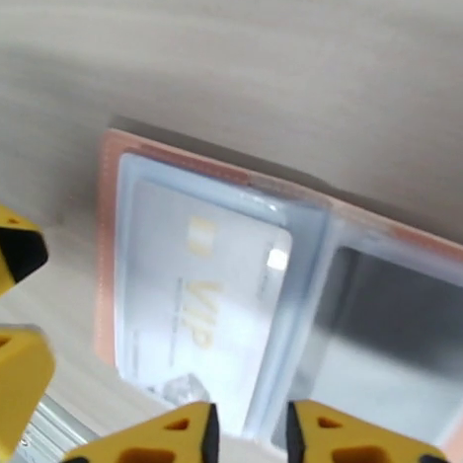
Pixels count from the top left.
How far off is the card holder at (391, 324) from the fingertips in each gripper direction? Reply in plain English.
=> Approximately 1.3in right, 0.4in up and 0.9in forward.
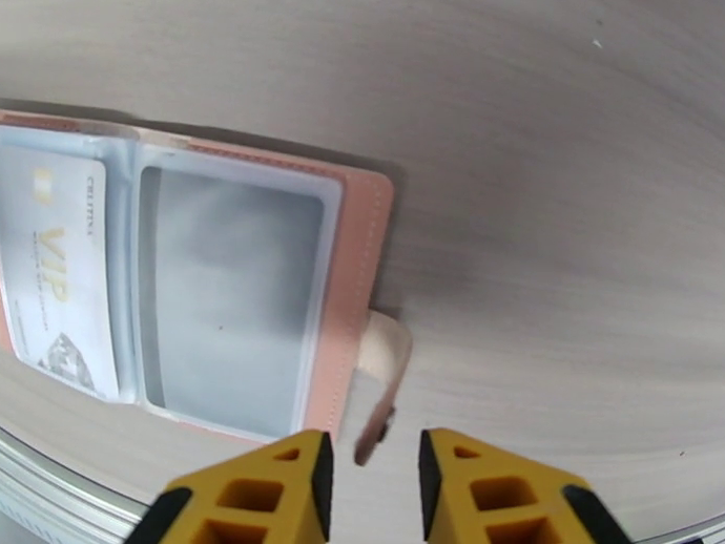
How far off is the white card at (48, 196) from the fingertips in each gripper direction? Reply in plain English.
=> Approximately 4.2in left, 1.8in up and 1.6in forward.
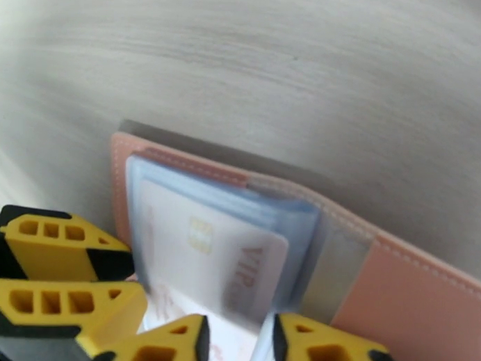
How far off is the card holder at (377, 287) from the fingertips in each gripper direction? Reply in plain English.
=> Approximately 1.4in right, 0.9in up and 0.2in back.
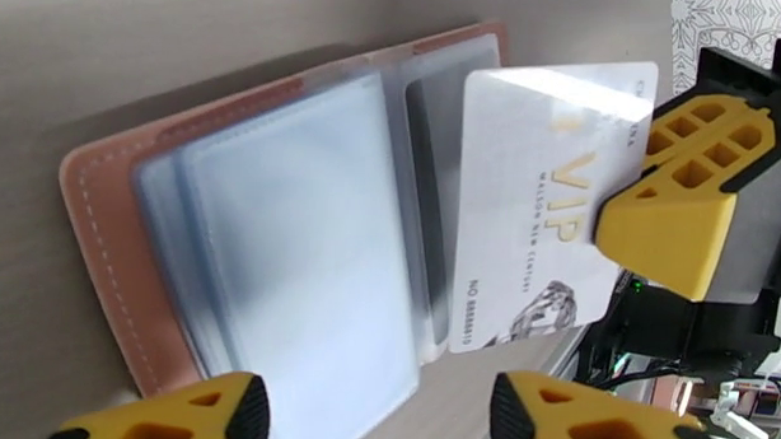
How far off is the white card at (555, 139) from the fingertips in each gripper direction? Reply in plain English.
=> Approximately 1.7in right, 1.2in up and 1.9in forward.
